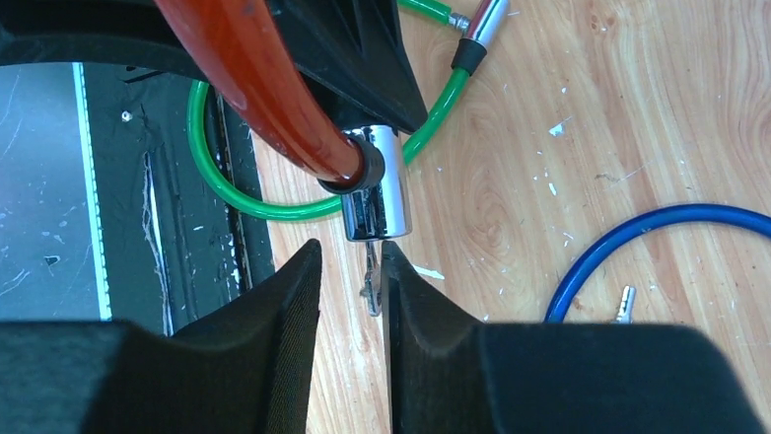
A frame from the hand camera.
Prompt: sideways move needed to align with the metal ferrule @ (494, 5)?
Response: right by 9.1 centimetres

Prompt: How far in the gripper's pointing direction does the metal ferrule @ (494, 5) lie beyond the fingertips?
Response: 20.8 centimetres

